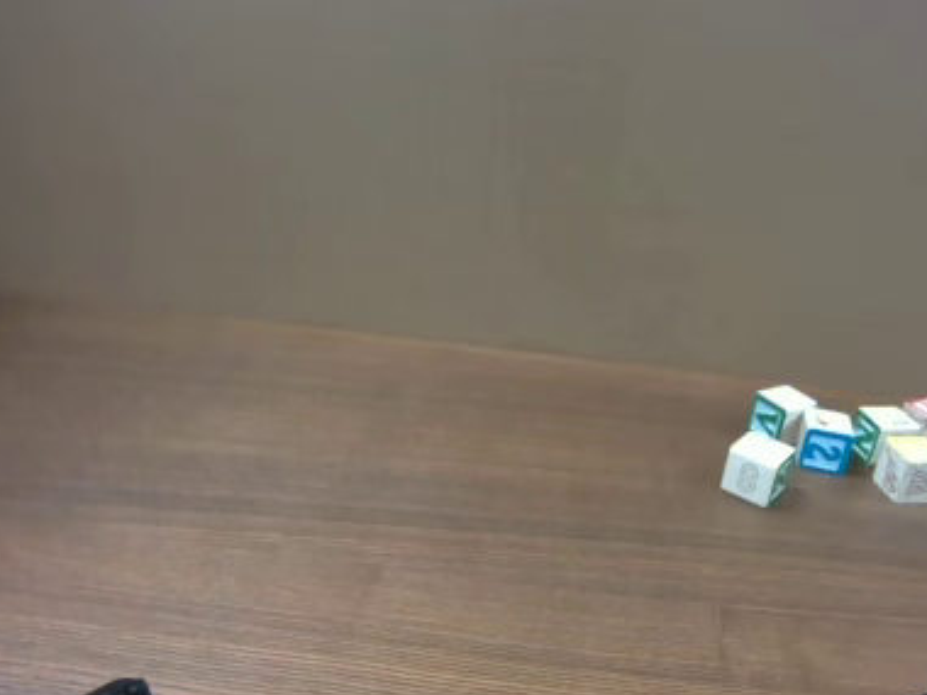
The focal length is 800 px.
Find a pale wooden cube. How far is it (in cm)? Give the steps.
Position in the image: (759, 462)
Edge pixels: (747, 498), (770, 439)
Span in pixels = sqrt((770 - 747)^2 + (498 - 439)^2) = 63 px
Actual span ≈ 3.7 cm
Distance = focal length * actual span / span in pixels = 800 * 3.7 / 63 = 47.0 cm
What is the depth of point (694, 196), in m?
0.57
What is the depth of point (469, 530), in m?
0.42
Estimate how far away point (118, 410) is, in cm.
48.8
